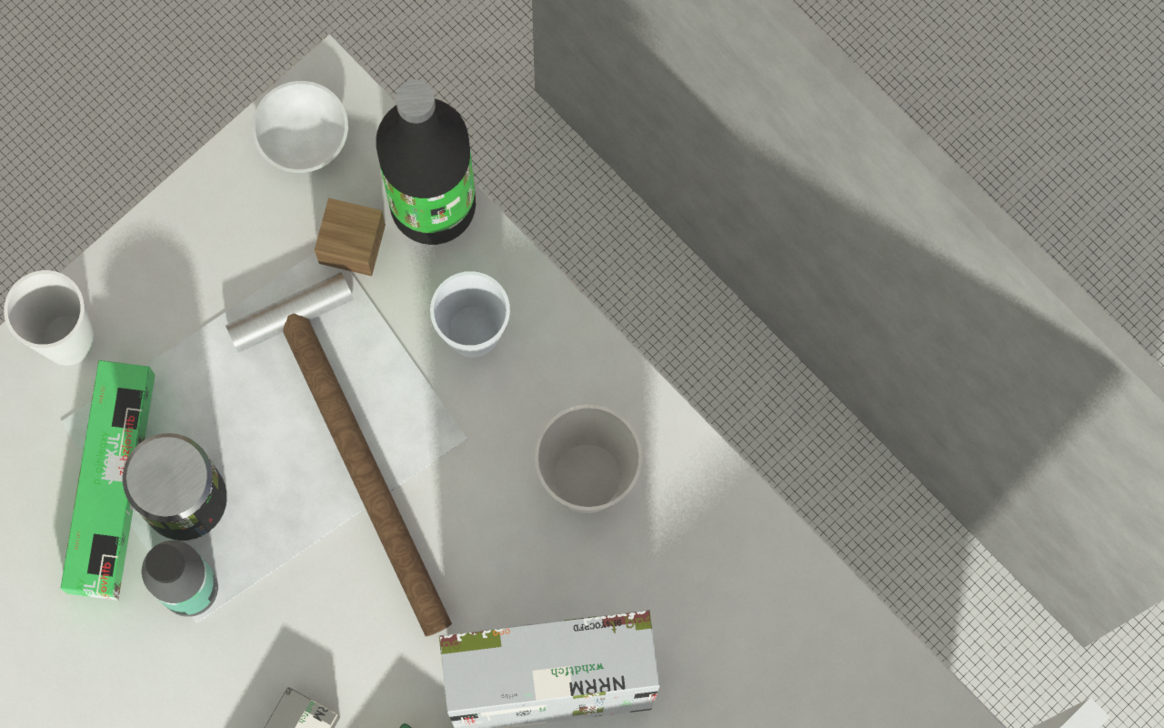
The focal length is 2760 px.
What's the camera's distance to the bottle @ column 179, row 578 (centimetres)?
223 cm
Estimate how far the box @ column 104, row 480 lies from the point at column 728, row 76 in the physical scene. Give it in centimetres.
68 cm
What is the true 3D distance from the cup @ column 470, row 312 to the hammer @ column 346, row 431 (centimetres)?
15 cm
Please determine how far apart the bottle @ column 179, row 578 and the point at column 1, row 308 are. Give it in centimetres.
101 cm
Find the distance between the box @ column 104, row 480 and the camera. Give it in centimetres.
234 cm
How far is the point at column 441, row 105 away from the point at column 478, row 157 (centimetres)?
96 cm
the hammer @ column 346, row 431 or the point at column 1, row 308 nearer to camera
the hammer @ column 346, row 431
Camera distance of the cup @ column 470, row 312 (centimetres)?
241 cm
